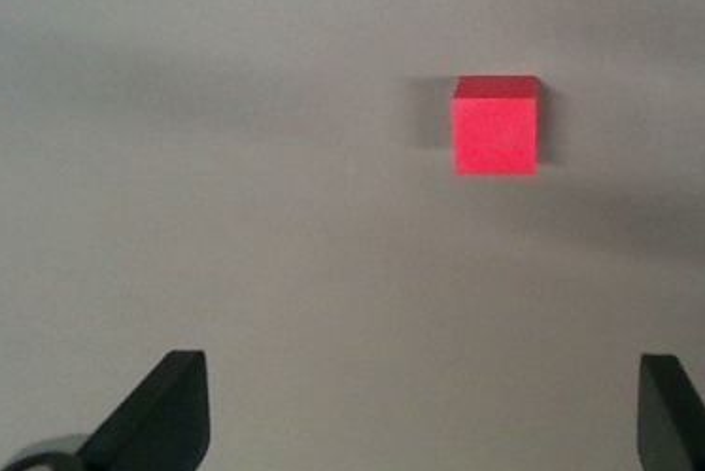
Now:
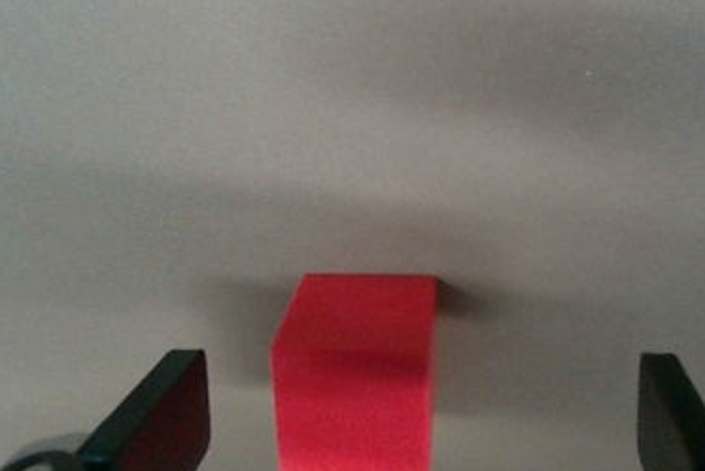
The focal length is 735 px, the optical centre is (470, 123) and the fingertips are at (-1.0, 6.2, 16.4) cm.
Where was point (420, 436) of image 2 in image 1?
[531, 149]
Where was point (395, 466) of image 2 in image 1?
[523, 170]
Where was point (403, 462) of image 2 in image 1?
[527, 168]
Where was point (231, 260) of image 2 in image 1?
[413, 66]
